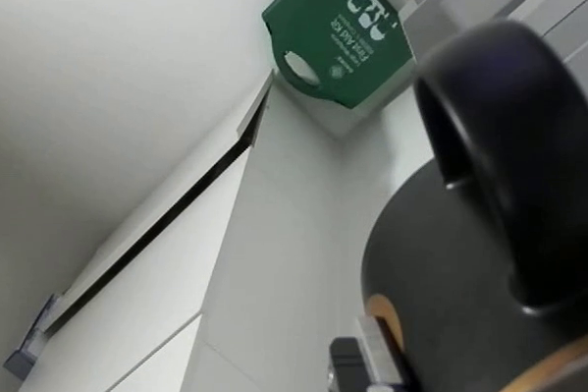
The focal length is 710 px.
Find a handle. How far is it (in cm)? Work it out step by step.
Pixel: (501, 102)
Endpoints: (463, 33), (586, 287)
Size in the image = sqrt((586 - 463)**2 + (287 - 33)**2) = 282 px
Actual size ~ 4.9 cm
Distance = focal length * actual size / size in the image = 710 * 4.9 / 282 = 12.3 cm
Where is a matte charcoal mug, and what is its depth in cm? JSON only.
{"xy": [566, 287], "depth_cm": 11.7}
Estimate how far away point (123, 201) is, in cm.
167.5
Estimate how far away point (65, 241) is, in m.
1.747
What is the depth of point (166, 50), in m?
1.487
